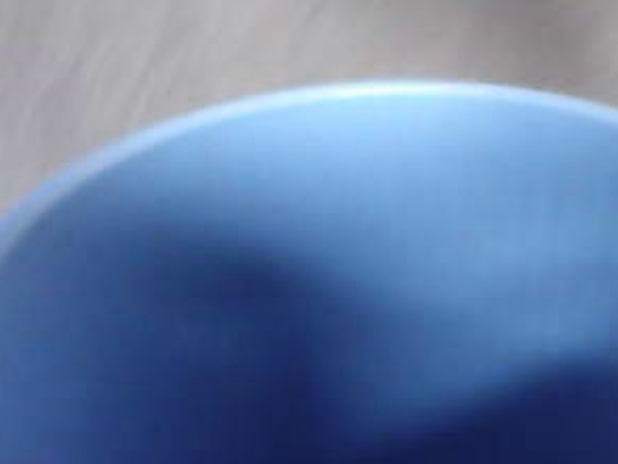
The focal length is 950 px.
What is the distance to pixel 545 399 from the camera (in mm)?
114

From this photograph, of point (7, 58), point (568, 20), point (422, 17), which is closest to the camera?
point (7, 58)

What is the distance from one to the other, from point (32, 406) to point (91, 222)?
1.9 cm

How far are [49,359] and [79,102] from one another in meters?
0.109

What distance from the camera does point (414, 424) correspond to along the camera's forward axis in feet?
0.401

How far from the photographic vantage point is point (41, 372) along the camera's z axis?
90 mm

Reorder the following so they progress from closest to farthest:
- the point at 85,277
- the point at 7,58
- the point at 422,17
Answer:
1. the point at 85,277
2. the point at 7,58
3. the point at 422,17

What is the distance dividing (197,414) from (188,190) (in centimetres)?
2.7

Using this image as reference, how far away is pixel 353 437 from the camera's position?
12.3 centimetres

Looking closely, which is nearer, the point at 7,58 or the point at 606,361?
the point at 606,361

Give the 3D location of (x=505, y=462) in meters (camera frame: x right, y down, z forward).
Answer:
(0.025, 0.030, 0.120)

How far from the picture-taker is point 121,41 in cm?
19.6

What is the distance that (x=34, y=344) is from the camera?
3.53 inches

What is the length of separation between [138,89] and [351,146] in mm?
99

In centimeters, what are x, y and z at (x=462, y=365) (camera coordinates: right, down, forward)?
(1.9, 1.7, 11.7)

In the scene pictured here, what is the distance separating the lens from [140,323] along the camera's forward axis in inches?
4.07

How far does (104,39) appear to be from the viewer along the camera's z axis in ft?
0.638

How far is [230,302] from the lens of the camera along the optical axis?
0.111m

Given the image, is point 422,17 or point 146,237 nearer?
point 146,237

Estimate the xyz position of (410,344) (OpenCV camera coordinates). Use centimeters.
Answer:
(1.3, 1.4, 11.8)

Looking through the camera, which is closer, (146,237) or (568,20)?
(146,237)

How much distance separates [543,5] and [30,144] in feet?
0.448

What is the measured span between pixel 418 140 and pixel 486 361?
2.9cm
